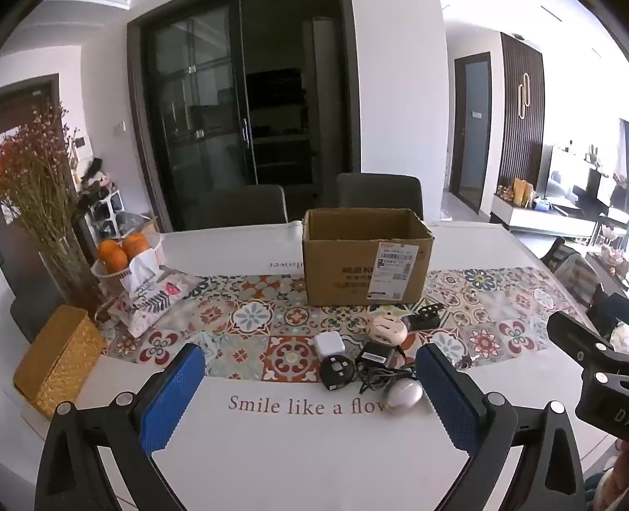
How far into the scene is the point at (345, 373), counting from the camera?
A. 35.5 cm
B. 18.3 cm
C. 68.7 cm
D. 9.4 cm
A
Quick one: how much further out is the point at (217, 139) than the point at (344, 442)?
A. 88.3 cm
B. 131.6 cm
B
Which one is closer to the lens, the point at (198, 288) or the point at (224, 459), in this image?
A. the point at (224, 459)
B. the point at (198, 288)
A
Give me the depth of the point at (177, 167).
A. 168.3 cm
B. 80.7 cm
A
